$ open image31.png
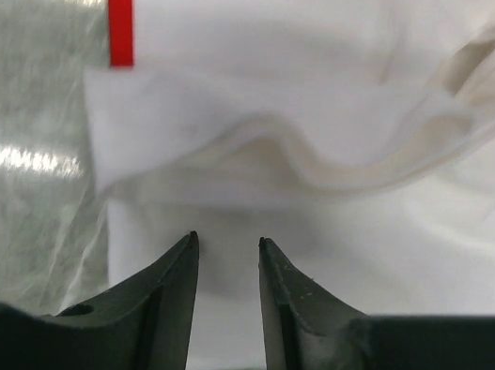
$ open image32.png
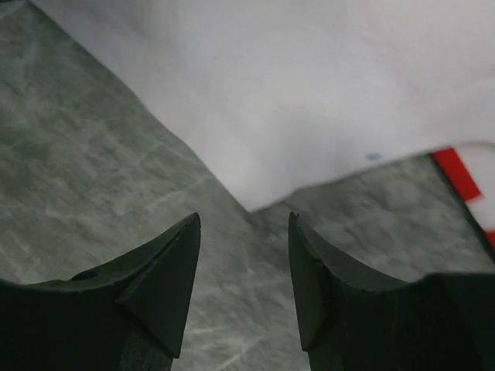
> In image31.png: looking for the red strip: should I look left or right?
left
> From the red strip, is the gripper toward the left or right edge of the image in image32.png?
left
